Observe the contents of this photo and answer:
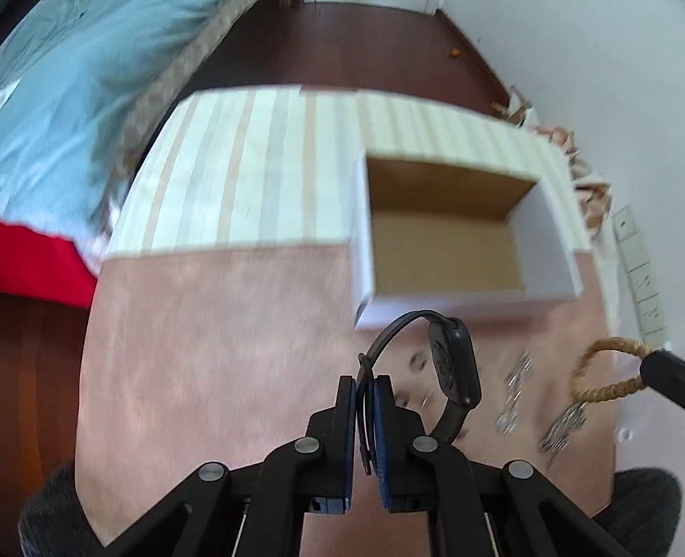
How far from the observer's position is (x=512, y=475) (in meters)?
0.055

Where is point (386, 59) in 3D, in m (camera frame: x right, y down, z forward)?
(0.189, -1.057, 1.199)

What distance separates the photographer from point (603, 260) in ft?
2.082

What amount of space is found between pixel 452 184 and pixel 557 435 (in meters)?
0.280

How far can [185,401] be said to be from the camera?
220mm

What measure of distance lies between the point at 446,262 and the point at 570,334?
174 millimetres

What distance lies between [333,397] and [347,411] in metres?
0.153

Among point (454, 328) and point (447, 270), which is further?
point (447, 270)

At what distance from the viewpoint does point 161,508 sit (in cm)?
4.6

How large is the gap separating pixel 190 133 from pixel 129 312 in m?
0.232

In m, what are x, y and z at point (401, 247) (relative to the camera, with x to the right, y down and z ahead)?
(0.055, -0.029, 0.288)

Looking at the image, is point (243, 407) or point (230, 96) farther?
point (230, 96)

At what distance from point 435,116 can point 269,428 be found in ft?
1.398

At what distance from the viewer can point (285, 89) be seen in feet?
1.223

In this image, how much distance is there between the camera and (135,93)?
11.75 inches

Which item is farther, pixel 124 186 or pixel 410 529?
pixel 124 186

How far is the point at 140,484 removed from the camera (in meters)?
0.184

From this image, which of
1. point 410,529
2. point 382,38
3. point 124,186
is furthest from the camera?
point 382,38

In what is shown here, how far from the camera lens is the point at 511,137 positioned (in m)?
0.388

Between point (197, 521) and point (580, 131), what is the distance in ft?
3.841

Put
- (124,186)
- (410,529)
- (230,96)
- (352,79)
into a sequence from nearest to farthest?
1. (410,529)
2. (124,186)
3. (230,96)
4. (352,79)

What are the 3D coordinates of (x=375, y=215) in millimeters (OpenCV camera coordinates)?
(32, -62, 298)

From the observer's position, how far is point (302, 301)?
10.37 inches
